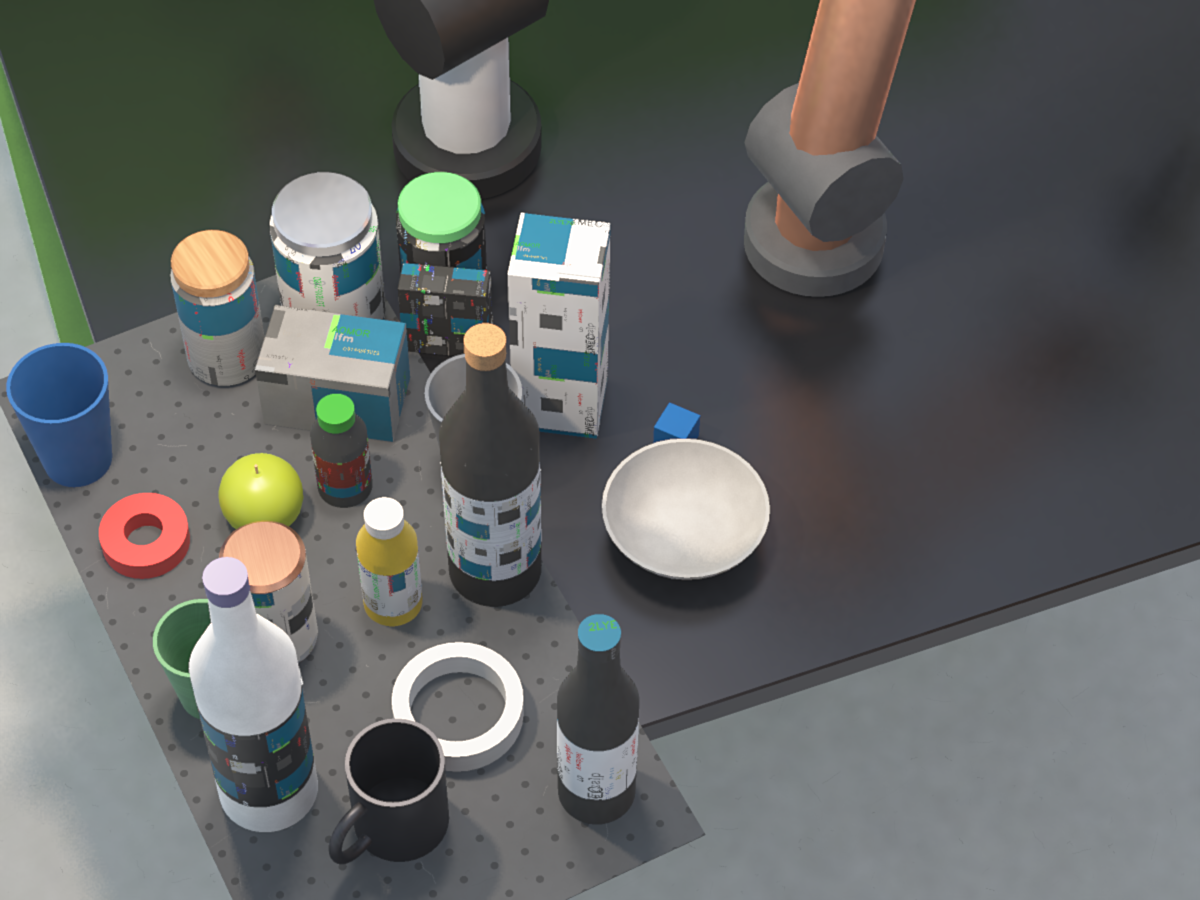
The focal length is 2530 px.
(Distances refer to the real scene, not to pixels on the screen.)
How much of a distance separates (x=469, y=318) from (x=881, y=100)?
39.0 centimetres

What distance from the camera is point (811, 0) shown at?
245.0 centimetres

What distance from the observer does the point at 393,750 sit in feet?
6.278

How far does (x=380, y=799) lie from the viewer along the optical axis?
193.8 cm

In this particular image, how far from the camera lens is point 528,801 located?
1942mm

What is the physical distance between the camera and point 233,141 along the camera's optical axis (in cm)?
233.6

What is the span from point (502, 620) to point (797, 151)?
47.1 centimetres

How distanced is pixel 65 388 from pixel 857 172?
683 mm

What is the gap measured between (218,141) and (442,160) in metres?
0.219

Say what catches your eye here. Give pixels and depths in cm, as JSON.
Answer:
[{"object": "box", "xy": [333, 365], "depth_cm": 208.8}, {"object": "block", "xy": [676, 424], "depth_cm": 211.7}]

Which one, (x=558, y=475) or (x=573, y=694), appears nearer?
(x=573, y=694)

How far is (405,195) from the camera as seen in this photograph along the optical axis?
2.140 meters

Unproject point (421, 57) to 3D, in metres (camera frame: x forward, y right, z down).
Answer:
(2.170, -0.153, -0.336)

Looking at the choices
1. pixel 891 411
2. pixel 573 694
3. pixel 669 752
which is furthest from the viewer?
pixel 669 752

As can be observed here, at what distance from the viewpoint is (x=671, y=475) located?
210.6 cm

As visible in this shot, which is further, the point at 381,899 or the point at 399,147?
the point at 399,147

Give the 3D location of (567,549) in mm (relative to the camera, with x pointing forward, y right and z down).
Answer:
(2079, -27, 82)

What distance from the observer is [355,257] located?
209.7 centimetres
